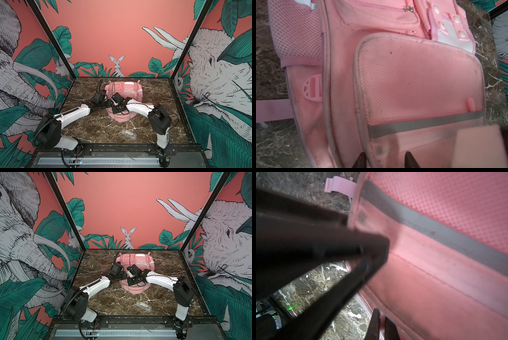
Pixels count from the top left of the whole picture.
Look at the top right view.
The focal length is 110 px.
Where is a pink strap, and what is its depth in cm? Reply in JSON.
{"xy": [261, 110], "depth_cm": 14.0}
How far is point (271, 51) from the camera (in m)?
0.152
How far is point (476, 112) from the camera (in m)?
0.172
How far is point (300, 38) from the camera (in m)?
0.141
